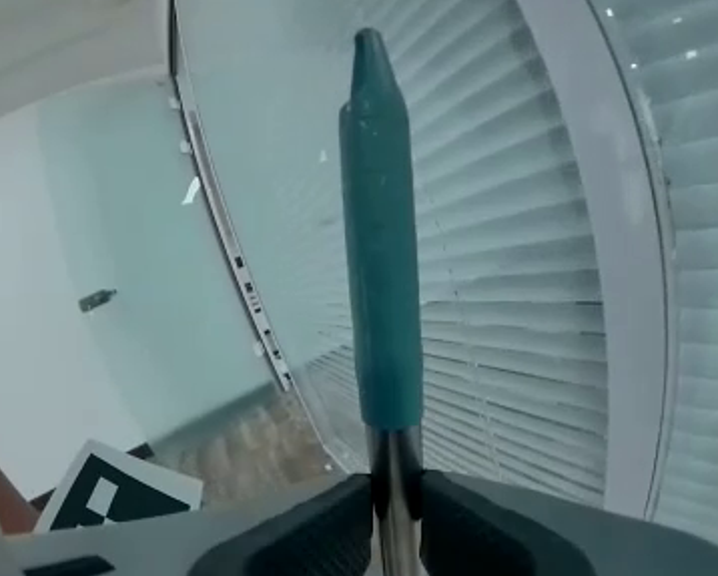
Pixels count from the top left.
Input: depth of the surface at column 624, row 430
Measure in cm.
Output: 13.9
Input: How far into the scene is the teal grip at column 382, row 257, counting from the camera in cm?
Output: 8.6
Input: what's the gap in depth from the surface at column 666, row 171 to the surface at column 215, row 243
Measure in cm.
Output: 185.0
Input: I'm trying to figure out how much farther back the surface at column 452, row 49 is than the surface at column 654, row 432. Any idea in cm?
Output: 6.4
